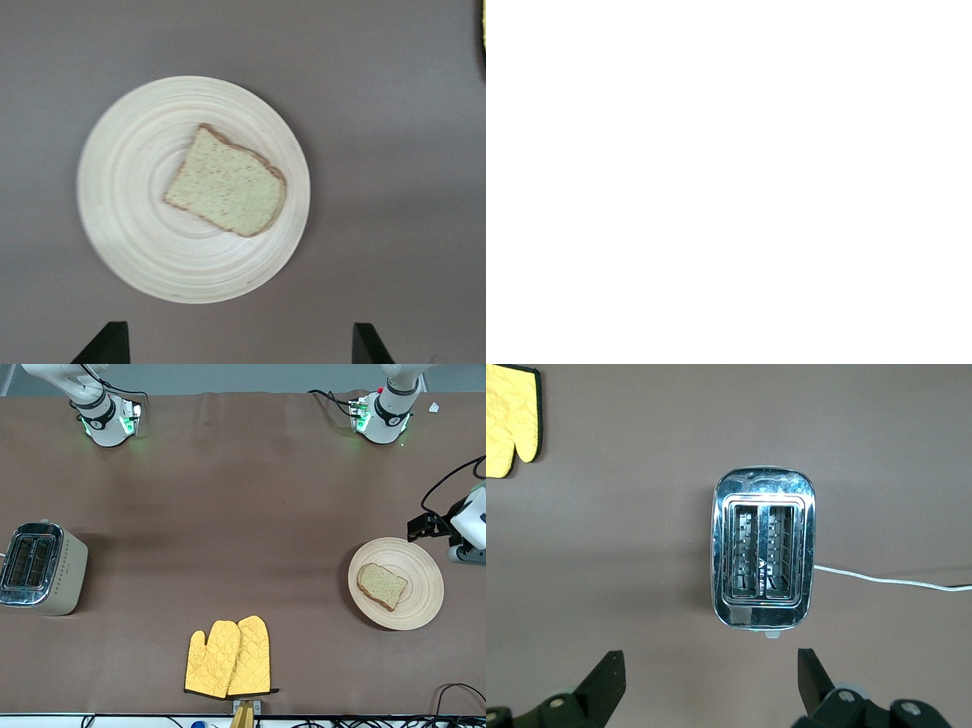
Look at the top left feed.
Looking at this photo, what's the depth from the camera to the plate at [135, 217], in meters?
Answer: approximately 0.529m
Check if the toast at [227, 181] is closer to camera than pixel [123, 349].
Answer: no
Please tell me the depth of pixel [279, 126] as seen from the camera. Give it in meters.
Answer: approximately 0.485m
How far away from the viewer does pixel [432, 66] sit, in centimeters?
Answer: approximately 51.1cm
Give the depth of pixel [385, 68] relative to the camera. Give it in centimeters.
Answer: approximately 51.3cm
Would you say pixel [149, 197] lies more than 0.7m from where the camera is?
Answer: no
